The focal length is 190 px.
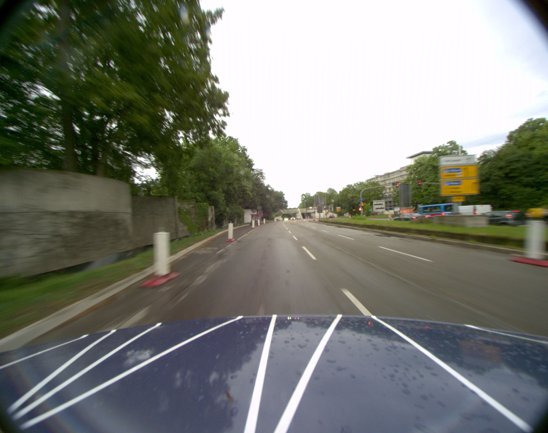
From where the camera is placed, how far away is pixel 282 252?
933cm

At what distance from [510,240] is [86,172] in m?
20.9

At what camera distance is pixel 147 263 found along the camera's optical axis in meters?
6.98

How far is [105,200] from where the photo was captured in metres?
8.26

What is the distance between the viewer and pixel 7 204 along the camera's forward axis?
6233mm

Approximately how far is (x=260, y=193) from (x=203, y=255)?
53.8 m

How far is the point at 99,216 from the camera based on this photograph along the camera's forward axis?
796 cm

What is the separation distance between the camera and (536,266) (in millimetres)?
5689

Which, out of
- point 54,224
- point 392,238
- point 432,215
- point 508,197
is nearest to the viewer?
point 54,224

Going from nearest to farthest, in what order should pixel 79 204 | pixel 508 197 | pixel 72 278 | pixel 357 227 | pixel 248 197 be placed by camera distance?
1. pixel 72 278
2. pixel 79 204
3. pixel 357 227
4. pixel 508 197
5. pixel 248 197

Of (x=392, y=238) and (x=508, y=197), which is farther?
(x=508, y=197)

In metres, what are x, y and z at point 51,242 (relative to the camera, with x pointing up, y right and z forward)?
(-0.84, -7.90, 6.81)

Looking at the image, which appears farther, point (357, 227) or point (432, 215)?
point (432, 215)

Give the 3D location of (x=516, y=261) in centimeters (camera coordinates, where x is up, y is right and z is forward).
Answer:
(-146, 827, 659)

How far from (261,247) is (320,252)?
12.0 feet

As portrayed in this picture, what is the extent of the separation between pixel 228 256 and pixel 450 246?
10.6 meters

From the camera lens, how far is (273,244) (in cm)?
1208

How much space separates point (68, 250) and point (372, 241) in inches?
584

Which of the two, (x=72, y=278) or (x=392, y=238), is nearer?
(x=72, y=278)

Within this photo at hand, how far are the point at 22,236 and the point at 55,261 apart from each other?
118 centimetres

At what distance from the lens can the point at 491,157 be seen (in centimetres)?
2793

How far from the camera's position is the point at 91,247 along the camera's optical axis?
767cm

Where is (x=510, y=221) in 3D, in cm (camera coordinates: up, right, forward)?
(-20, 1658, 1358)
